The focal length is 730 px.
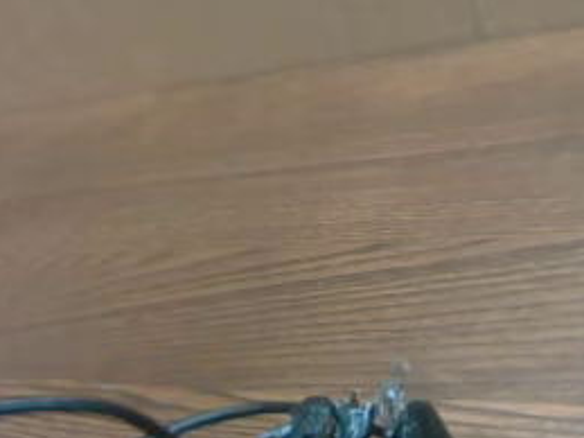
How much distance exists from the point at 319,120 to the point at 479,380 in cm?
32.1

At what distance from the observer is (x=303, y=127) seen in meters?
0.66

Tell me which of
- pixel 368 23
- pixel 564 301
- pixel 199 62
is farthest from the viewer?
pixel 199 62

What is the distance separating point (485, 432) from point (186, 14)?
1.755 feet

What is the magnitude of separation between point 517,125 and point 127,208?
0.35 meters

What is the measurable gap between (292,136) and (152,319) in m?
0.20

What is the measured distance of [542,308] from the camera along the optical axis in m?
0.41

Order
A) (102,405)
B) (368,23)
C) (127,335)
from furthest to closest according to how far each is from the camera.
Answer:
(368,23) → (127,335) → (102,405)

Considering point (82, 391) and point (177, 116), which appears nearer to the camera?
point (82, 391)

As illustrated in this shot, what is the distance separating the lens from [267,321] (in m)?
0.49

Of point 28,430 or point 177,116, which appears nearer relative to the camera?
point 28,430

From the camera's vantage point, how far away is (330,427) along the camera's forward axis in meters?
0.08

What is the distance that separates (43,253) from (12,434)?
0.624 ft

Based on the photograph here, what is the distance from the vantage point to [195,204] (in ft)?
2.08

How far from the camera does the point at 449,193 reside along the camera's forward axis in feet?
1.68

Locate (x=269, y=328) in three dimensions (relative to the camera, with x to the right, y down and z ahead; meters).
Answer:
(-0.013, 0.070, 0.487)

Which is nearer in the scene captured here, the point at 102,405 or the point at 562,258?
the point at 562,258

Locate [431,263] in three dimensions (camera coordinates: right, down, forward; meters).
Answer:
(0.091, 0.028, 0.470)

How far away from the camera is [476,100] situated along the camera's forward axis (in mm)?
582

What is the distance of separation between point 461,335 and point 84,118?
56.7 centimetres

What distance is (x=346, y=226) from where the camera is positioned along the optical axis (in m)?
0.53

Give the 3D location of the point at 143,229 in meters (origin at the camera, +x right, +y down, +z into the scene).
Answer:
(-0.121, 0.007, 0.633)

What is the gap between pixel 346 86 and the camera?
0.68 m
